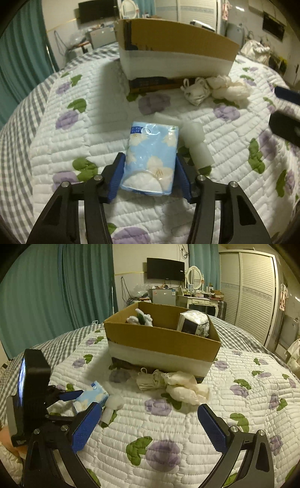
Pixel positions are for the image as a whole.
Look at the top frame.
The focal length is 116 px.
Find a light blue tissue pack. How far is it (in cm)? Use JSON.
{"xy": [151, 157], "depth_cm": 10.3}
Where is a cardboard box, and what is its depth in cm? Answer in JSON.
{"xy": [174, 54], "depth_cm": 12.9}
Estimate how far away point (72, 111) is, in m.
0.157
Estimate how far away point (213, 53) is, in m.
0.136
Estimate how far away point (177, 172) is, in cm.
9.9
